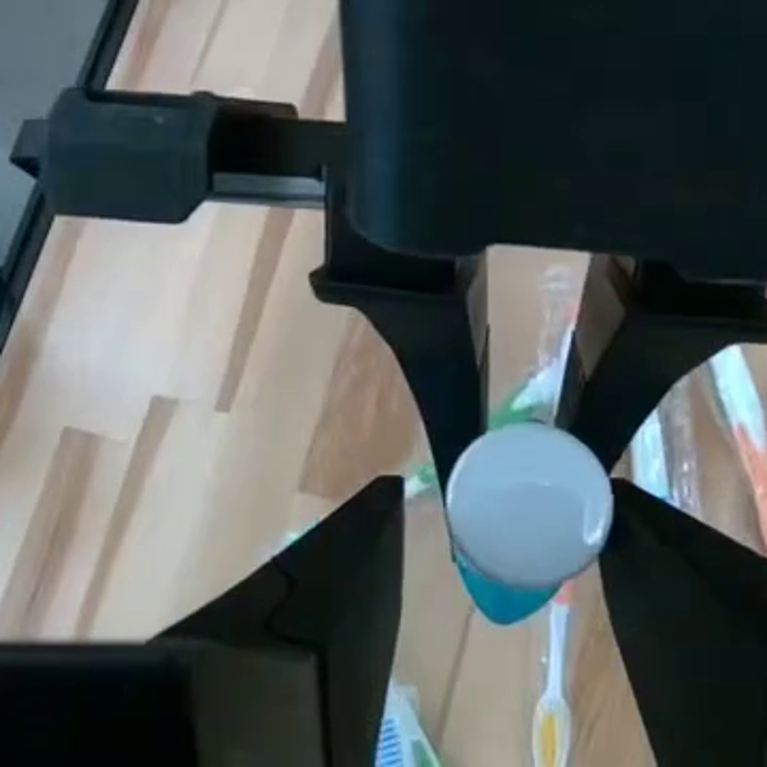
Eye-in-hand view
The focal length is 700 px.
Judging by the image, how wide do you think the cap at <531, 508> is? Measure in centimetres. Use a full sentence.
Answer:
To fit around the cap at <531, 508>, the fingers should spread 2.2 cm.
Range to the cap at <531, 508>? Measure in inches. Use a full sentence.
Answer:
Seen from the camera, the cap at <531, 508> lies at a depth of 3.6 in.
